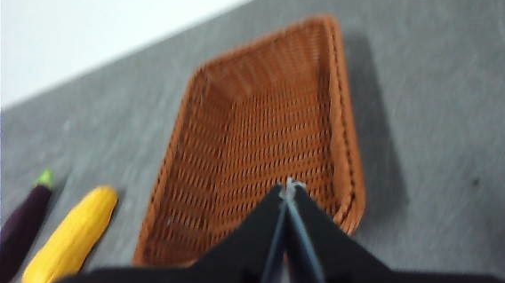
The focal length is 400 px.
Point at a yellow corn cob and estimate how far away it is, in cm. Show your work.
Location: (64, 253)
Endpoints: (55, 231), (87, 255)
Size in the image = sqrt((87 - 55)**2 + (255 - 231)**2) = 40 px
Physical size ~ 4.5 cm
Distance = focal length * physical size / size in the image = 400 * 4.5 / 40 = 45.0 cm
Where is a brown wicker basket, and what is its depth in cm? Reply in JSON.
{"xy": [265, 116], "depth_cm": 45.3}
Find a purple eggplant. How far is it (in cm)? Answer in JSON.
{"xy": [20, 229], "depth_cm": 50.9}
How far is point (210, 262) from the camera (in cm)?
8.0
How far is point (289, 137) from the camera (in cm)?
41.2
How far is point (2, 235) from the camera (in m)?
0.508
